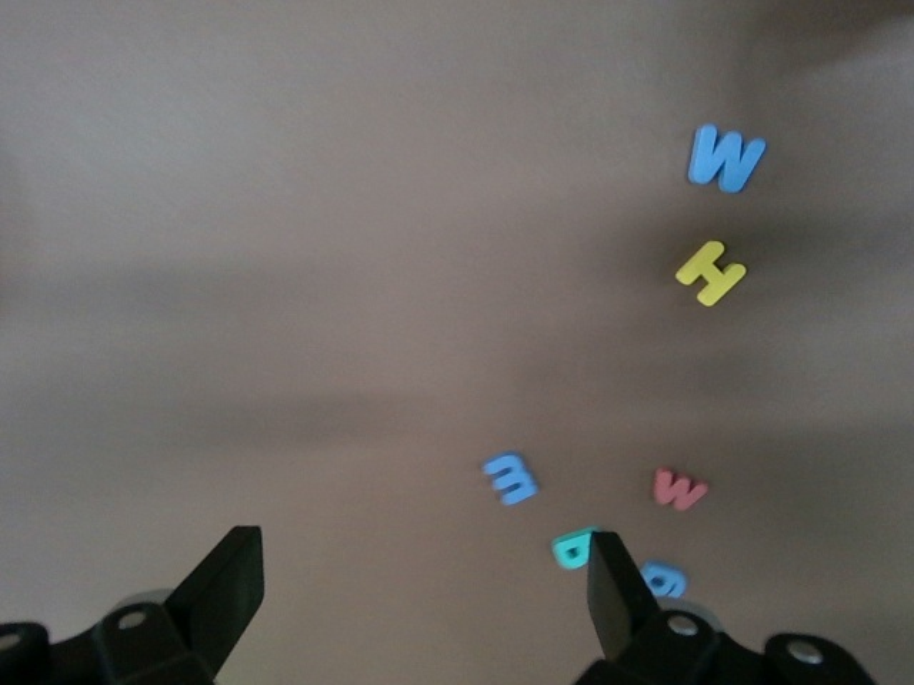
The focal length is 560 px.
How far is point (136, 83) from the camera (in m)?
0.32
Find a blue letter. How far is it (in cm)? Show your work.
Location: (711, 156)
Opposite edges: (693, 151), (753, 168)
Apparent span = √((753 − 693)² + (168 − 151)²) = 62 px
Real span ≈ 3.7 cm
Distance from the camera = focal length × real span ÷ apparent span = 560 × 3.7 ÷ 62 = 33.4 cm
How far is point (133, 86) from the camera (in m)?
0.32
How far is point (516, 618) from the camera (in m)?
0.43
